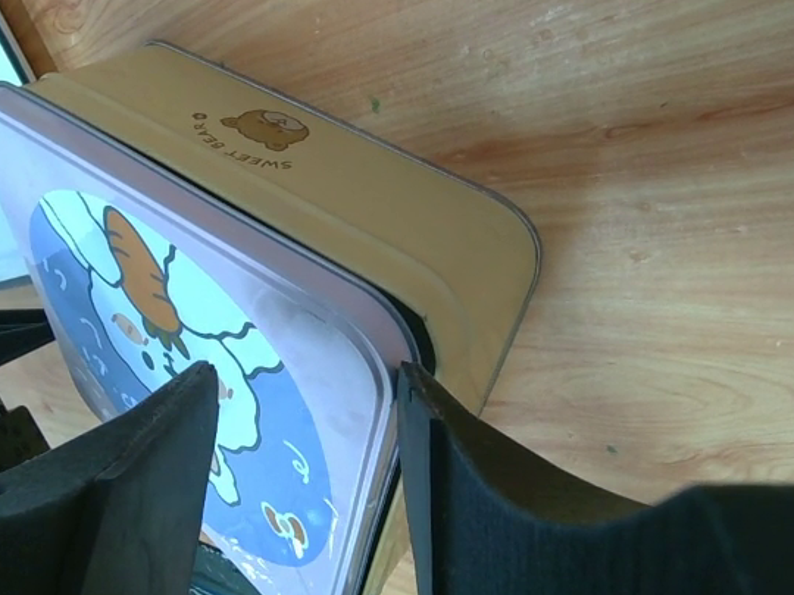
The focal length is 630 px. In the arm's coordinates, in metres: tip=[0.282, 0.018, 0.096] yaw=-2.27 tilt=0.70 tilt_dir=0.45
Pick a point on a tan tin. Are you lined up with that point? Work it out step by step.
Tan tin: pixel (419, 224)
Going straight down, the gripper lands at: (329, 357)
Offset right in the picture ≈ -0.001 m
Offset up in the picture ≈ 0.019 m
Picture right, in the arm's axes = (cos(yaw), sin(yaw)) = (cos(-2.27), sin(-2.27)) = (-0.644, -0.765)
Picture up, in the arm's axes = (-sin(yaw), cos(yaw)) = (0.765, -0.644)
Move = offset right · picture right + offset up · picture up = -0.001 · (-0.644, -0.765) + 0.019 · (0.765, -0.644) = (0.015, -0.011) m
New position = tip + move = (0.282, 0.018) + (0.015, -0.011) = (0.297, 0.007) m
Distance to move = √(0.015² + (-0.011)²) = 0.019 m
Lined up (within 0.02 m)? 0.019 < 0.02, so yes
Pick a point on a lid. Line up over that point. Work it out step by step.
Lid: pixel (155, 282)
Going straight down, the gripper lands at: (329, 357)
Offset right in the picture ≈ -0.069 m
Offset up in the picture ≈ -0.007 m (as if seen from straight overhead; perspective puts the point's pixel above the landing spot)
Picture right, in the arm's axes = (cos(yaw), sin(yaw)) = (cos(-2.27), sin(-2.27)) = (-0.644, -0.765)
Picture up, in the arm's axes = (-sin(yaw), cos(yaw)) = (0.765, -0.644)
Move = offset right · picture right + offset up · picture up = -0.069 · (-0.644, -0.765) + (-0.007) · (0.765, -0.644) = (0.039, 0.057) m
New position = tip + move = (0.282, 0.018) + (0.039, 0.057) = (0.321, 0.075) m
Distance to move = √(0.039² + 0.057²) = 0.069 m
Lined up before moving (within 0.02 m)? 0.069 ≥ 0.02, so no
